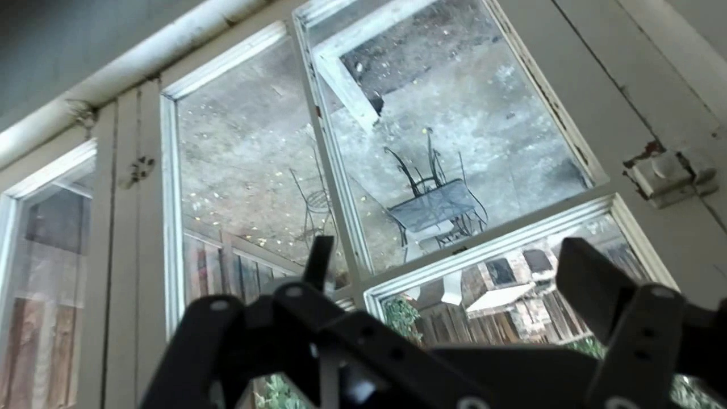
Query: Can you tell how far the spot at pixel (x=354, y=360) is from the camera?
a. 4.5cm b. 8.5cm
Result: b
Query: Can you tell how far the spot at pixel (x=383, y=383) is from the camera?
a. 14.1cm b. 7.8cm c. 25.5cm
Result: b
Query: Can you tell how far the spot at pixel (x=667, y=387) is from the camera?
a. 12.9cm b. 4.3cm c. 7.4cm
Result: c
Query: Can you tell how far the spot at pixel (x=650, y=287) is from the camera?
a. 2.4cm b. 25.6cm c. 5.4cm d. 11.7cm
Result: d
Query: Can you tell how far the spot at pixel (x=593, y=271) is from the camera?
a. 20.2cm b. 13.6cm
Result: b
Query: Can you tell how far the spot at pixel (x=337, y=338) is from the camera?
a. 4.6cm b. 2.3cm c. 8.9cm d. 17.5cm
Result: c
